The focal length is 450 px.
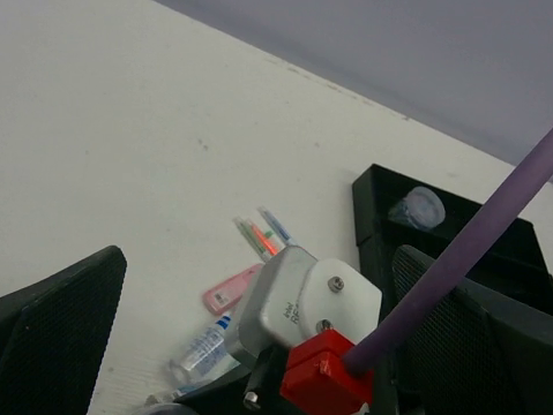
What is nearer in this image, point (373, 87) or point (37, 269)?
point (37, 269)

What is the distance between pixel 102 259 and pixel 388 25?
0.690 meters

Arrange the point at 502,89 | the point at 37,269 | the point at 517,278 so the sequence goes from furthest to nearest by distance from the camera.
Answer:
1. the point at 502,89
2. the point at 517,278
3. the point at 37,269

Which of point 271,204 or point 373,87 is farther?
point 373,87

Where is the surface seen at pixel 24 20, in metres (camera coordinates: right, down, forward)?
(-0.308, -0.229, 0.543)

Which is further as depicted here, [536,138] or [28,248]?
[536,138]

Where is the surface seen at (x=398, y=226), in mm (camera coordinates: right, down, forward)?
(160, 25, 589)

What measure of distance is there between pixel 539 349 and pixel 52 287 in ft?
0.335

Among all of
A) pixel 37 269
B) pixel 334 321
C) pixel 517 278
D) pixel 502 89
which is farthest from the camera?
pixel 502 89

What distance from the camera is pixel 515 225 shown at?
0.723 meters

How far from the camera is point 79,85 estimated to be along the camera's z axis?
0.531 meters

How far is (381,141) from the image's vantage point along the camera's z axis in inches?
29.38

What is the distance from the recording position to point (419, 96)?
2.692ft

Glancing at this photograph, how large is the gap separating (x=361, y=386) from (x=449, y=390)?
3.1 centimetres

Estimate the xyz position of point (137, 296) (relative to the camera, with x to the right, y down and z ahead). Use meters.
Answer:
(-0.134, 0.087, 0.437)

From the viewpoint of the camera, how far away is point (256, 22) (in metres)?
0.718

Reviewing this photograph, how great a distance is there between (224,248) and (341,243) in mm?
164

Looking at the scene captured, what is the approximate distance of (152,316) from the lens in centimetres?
43.4

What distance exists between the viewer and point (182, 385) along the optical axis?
411mm

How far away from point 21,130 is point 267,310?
440 mm

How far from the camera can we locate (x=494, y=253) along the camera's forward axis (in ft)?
2.151

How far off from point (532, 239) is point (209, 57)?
1.904ft

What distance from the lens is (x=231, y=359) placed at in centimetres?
42.8
